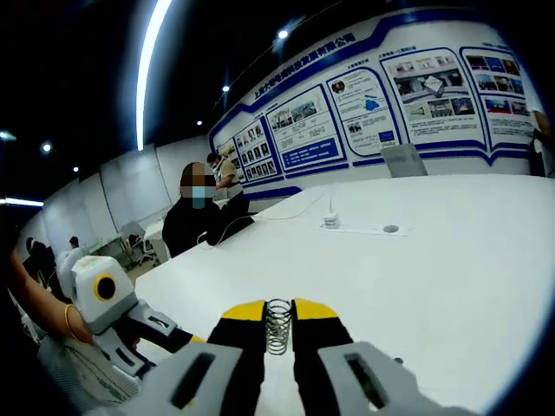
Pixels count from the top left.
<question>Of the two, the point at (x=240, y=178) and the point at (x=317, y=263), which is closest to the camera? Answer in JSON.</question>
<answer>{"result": "point at (x=317, y=263)"}</answer>
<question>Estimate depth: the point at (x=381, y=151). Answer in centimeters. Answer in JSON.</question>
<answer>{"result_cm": 114.0}</answer>
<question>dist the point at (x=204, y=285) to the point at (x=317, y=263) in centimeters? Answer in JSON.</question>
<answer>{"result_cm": 28.2}</answer>
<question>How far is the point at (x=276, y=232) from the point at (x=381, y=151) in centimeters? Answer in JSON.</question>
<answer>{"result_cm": 105.7}</answer>
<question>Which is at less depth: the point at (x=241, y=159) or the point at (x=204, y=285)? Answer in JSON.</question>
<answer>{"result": "point at (x=204, y=285)"}</answer>
